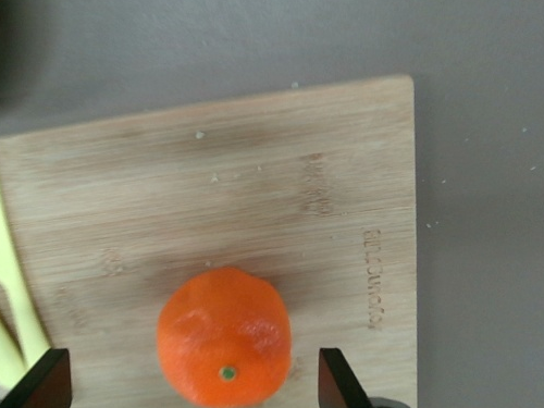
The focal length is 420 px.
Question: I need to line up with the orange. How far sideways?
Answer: 1.1 centimetres to the right

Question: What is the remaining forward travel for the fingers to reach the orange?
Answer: 3.6 centimetres

